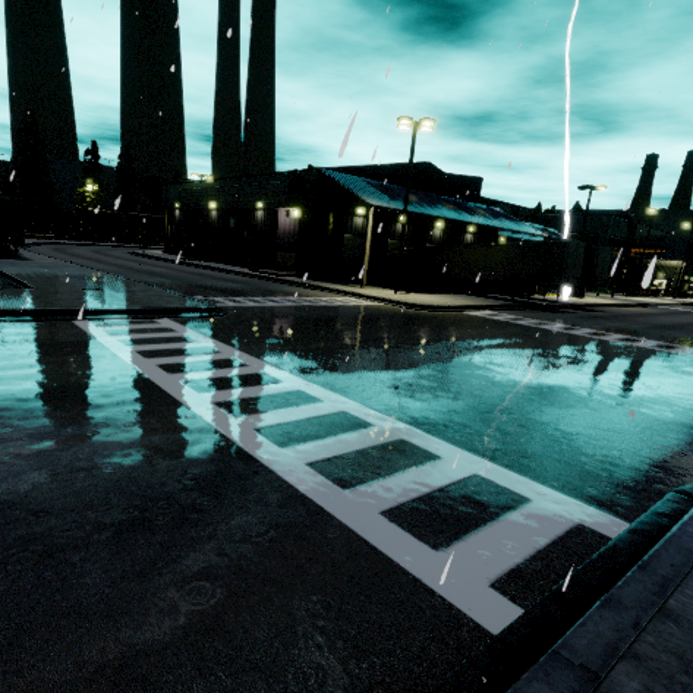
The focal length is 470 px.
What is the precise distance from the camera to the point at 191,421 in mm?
7227

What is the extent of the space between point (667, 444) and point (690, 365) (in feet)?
33.6

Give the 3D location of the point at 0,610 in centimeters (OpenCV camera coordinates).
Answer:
(-257, 196, 329)

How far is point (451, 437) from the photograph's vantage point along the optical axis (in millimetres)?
7553

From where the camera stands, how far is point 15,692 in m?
2.68

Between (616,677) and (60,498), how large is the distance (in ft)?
17.0

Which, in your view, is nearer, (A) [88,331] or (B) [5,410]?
(B) [5,410]

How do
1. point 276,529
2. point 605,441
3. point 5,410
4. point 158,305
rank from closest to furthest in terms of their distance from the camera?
point 276,529 < point 5,410 < point 605,441 < point 158,305

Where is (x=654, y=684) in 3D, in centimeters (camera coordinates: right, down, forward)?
(199, 219, 285)

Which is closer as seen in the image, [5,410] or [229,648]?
[229,648]

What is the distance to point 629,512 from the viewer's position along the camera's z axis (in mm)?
5620

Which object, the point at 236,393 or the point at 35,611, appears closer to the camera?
the point at 35,611

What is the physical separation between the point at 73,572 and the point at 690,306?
64517 millimetres

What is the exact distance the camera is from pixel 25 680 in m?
2.76

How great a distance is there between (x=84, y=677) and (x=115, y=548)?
1.37m

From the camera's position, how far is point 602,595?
395cm

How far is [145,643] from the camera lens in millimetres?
3109

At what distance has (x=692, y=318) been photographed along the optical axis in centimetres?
3682

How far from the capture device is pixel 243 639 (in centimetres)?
322

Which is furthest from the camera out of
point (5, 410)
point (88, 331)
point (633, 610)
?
point (88, 331)

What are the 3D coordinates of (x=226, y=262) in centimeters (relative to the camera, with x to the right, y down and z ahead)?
(-1195, -809, 4739)

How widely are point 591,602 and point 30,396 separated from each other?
8.37m

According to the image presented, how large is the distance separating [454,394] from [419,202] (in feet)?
100
